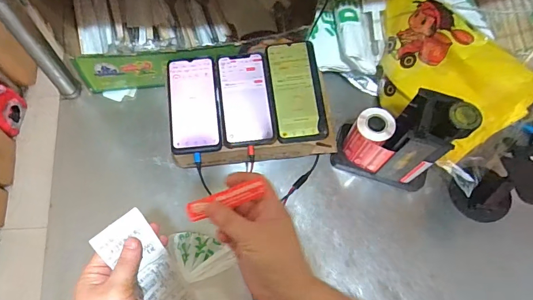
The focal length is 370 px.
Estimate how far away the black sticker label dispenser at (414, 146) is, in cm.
53.8
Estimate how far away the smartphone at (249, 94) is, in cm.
56.3
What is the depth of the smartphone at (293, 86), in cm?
55.7
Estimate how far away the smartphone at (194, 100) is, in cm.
56.6
